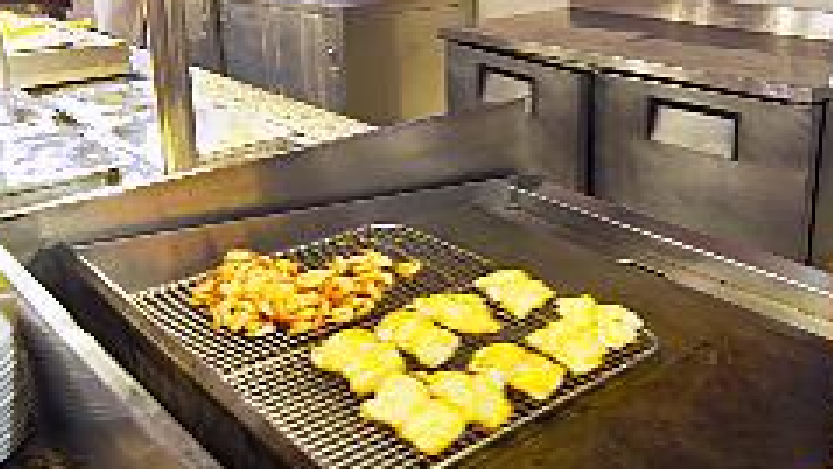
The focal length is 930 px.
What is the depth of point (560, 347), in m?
1.50
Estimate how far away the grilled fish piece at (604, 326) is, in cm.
156.8
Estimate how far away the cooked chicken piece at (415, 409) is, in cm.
131.6
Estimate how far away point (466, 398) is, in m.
1.36
